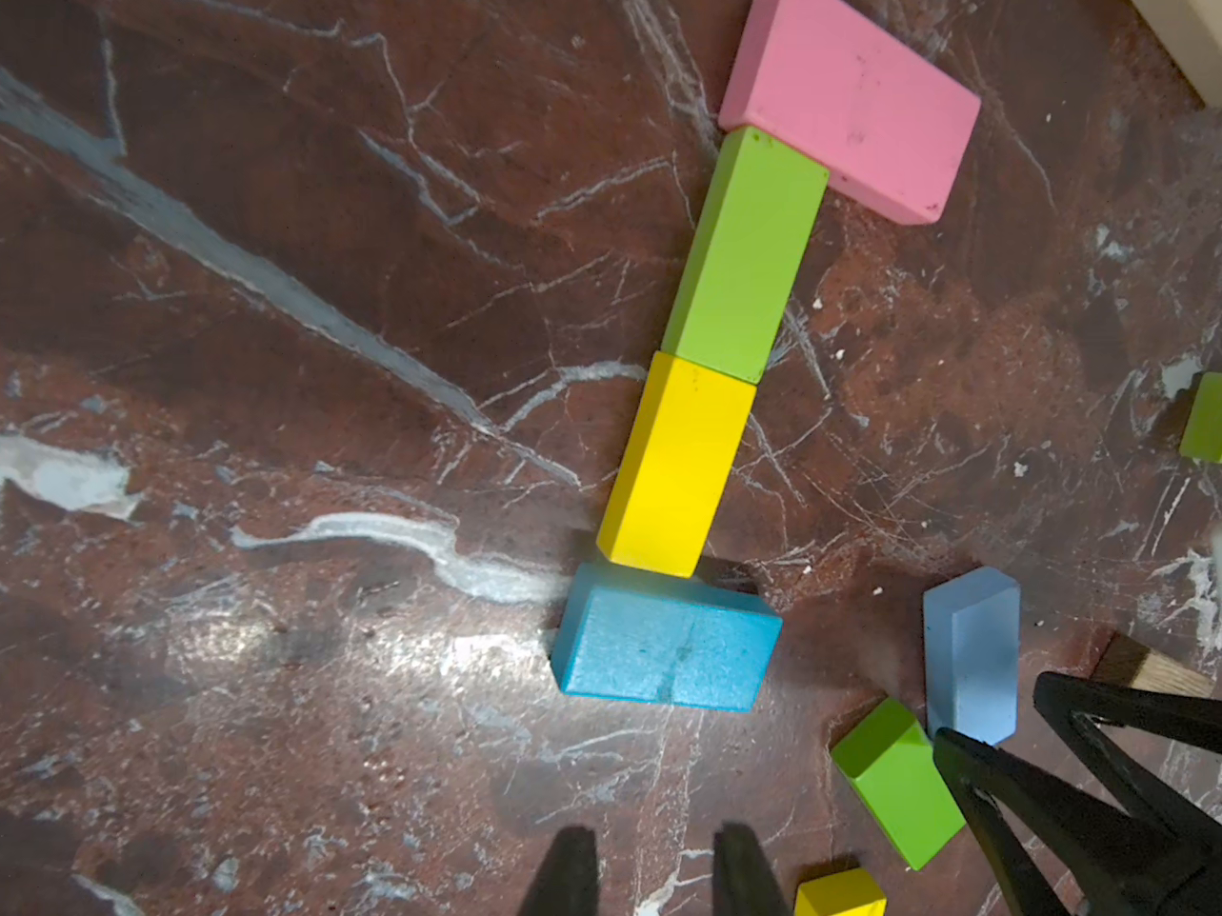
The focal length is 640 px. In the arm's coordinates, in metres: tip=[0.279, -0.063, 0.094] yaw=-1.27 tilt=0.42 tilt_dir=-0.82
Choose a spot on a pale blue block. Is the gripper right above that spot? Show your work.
Pale blue block: pixel (974, 607)
Spot straight below the gripper: (536, 609)
Error right in the image ≈ 0.139 m
Error up in the image ≈ -0.017 m
Image right, in the arm's axes = (cos(yaw), sin(yaw)) = (cos(-1.27), sin(-1.27)) = (0.296, -0.955)
Image up, in the arm's axes = (-sin(yaw), cos(yaw)) = (0.955, 0.296)
Move = error right × image right + error up × image up = 0.139 × (0.296, -0.955) + (-0.017) × (0.955, 0.296) = (0.025, -0.138) m
Target = tip + move = (0.279, -0.063) + (0.025, -0.138) = (0.304, -0.201) m
Distance to move = √(0.025² + (-0.138)²) = 0.140 m
Lined up (within 0.02 m)? 0.140 ≥ 0.02, so no
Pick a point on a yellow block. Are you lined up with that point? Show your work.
Yellow block: pixel (694, 401)
Spot straight below the gripper: (536, 609)
Error right in the image ≈ 0.038 m
Error up in the image ≈ 0.052 m
Image right, in the arm's axes = (cos(yaw), sin(yaw)) = (cos(-1.27), sin(-1.27)) = (0.296, -0.955)
Image up, in the arm's axes = (-sin(yaw), cos(yaw)) = (0.955, 0.296)
Move = error right × image right + error up × image up = 0.038 × (0.296, -0.955) + 0.052 × (0.955, 0.296) = (0.061, -0.021) m
Target = tip + move = (0.279, -0.063) + (0.061, -0.021) = (0.340, -0.084) m
Distance to move = √(0.061² + (-0.021)²) = 0.065 m
Lined up (within 0.02 m)? 0.065 ≥ 0.02, so no
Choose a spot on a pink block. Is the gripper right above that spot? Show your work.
Pink block: pixel (828, 84)
Spot straight below the gripper: (536, 609)
Error right in the image ≈ 0.068 m
Error up in the image ≈ 0.118 m
Image right, in the arm's axes = (cos(yaw), sin(yaw)) = (cos(-1.27), sin(-1.27)) = (0.296, -0.955)
Image up, in the arm's axes = (-sin(yaw), cos(yaw)) = (0.955, 0.296)
Move = error right × image right + error up × image up = 0.068 × (0.296, -0.955) + 0.118 × (0.955, 0.296) = (0.133, -0.030) m
Target = tip + move = (0.279, -0.063) + (0.133, -0.030) = (0.412, -0.093) m
Distance to move = √(0.133² + (-0.030)²) = 0.136 m
Lined up (within 0.02 m)? 0.136 ≥ 0.02, so no
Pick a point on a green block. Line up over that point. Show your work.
Green block: pixel (765, 183)
Spot straight below the gripper: (536, 609)
Error right in the image ≈ 0.055 m
Error up in the image ≈ 0.098 m
Image right, in the arm's axes = (cos(yaw), sin(yaw)) = (cos(-1.27), sin(-1.27)) = (0.296, -0.955)
Image up, in the arm's axes = (-sin(yaw), cos(yaw)) = (0.955, 0.296)
Move = error right × image right + error up × image up = 0.055 × (0.296, -0.955) + 0.098 × (0.955, 0.296) = (0.110, -0.024) m
Target = tip + move = (0.279, -0.063) + (0.110, -0.024) = (0.389, -0.087) m
Distance to move = √(0.110² + (-0.024)²) = 0.113 m
Lined up before the move (within 0.02 m)? 0.113 ≥ 0.02, so no
